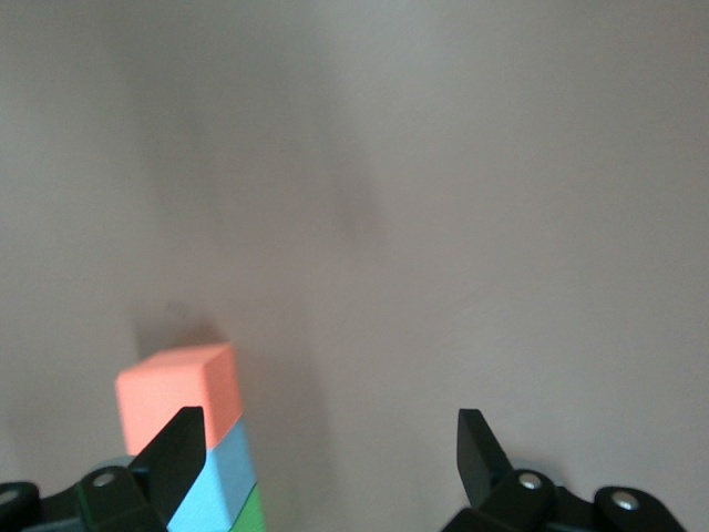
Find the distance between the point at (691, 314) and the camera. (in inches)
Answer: around 12.7 inches
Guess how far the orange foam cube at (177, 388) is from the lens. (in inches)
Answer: around 11.3 inches
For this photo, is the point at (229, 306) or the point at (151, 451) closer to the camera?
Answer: the point at (151, 451)
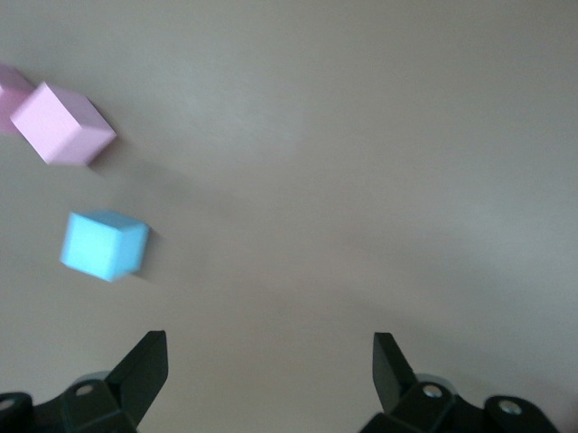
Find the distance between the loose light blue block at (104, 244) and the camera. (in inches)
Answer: around 15.3 inches
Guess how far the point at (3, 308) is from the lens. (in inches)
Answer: around 19.0 inches
